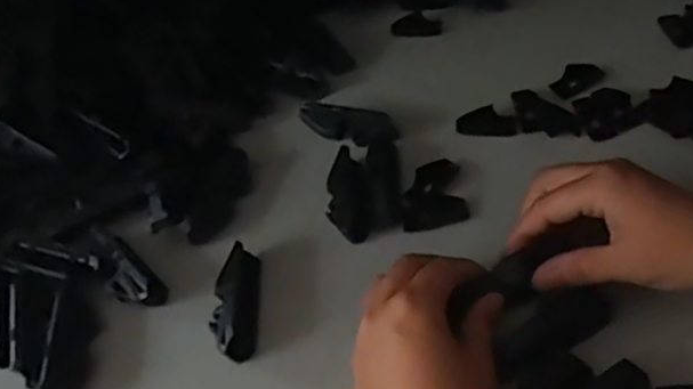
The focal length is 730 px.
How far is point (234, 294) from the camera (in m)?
0.411
